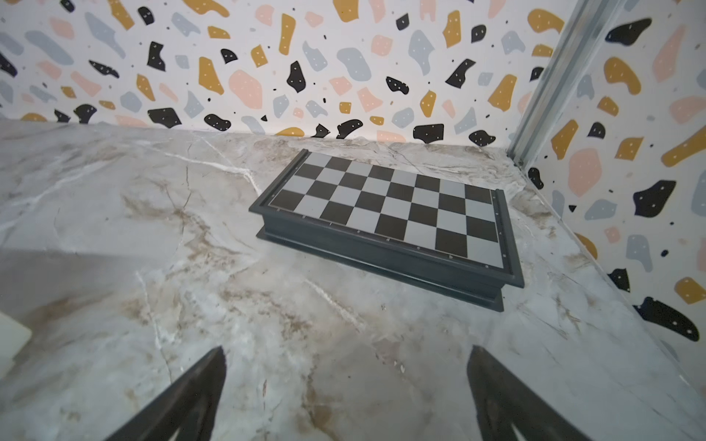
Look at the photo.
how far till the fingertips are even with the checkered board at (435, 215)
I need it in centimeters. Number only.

16.1

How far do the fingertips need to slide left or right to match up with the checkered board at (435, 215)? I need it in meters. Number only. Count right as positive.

0.085

